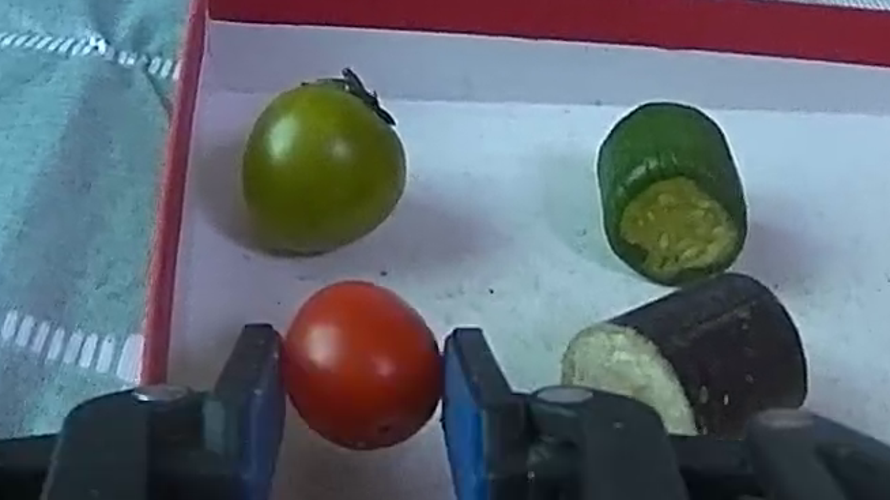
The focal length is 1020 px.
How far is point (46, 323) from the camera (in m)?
0.19
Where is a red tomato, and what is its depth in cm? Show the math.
Position in the image: (362, 361)
Opposite edges: (301, 307), (420, 427)
Size in pixels = √((420 - 301)² + (427 - 307)²) = 169 px
Real size ≈ 2.5 cm
Depth = focal length × real size / size in pixels = 1020 × 2.5 / 169 = 15.1 cm
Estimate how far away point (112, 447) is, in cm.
8.9
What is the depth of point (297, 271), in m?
0.21
